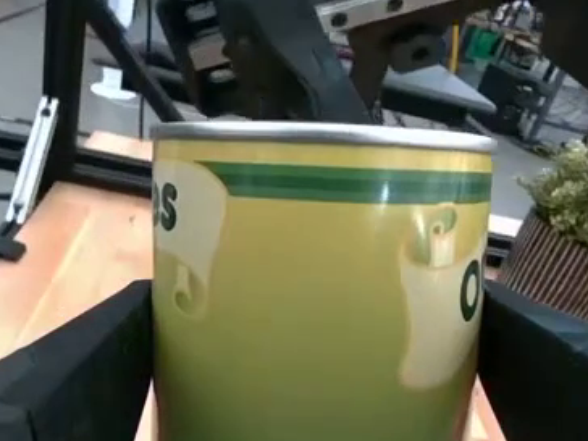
Q1. Tell me the distance from the viewpoint to the point at (401, 419). Answer in inches. Just the number.
A1. 3.2

Q2. Tell me the distance from the viewpoint to the point at (348, 212). Answer in inches. Just the number.
A2. 3.0

Q3. Tell me the distance from the viewpoint to the point at (417, 223). Answer in inches. Just the number.
A3. 3.1

Q4. Tell me the distance from the viewpoint to the point at (239, 13). Answer in inches. Just the number.
A4. 6.4

Q5. Tell me the distance from the viewpoint to the point at (67, 0). Answer in inches. Just the number.
A5. 21.4

